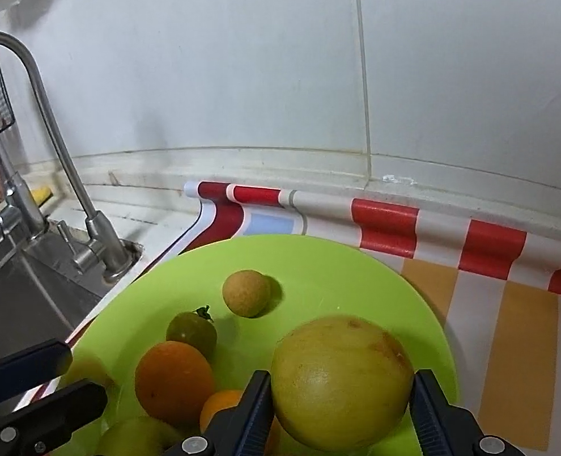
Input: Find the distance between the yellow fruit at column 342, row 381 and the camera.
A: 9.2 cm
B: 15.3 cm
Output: A
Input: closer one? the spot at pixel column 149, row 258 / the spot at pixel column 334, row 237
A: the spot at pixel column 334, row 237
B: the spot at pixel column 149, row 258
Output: A
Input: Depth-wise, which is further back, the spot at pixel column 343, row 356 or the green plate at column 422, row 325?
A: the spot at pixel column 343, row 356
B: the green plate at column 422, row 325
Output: B
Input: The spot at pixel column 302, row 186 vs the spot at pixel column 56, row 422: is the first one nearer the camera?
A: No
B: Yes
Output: A
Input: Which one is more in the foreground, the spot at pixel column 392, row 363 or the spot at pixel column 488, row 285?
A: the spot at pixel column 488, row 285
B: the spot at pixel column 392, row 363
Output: B
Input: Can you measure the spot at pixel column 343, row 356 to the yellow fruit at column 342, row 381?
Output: 0.8 cm.
